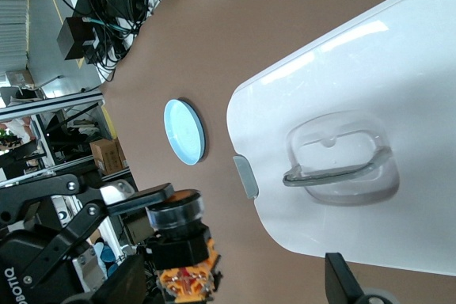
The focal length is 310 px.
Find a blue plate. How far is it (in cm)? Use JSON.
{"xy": [184, 127], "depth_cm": 84.9}
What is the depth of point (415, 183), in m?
0.266
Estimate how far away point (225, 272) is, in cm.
95.6
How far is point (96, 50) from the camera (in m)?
1.093
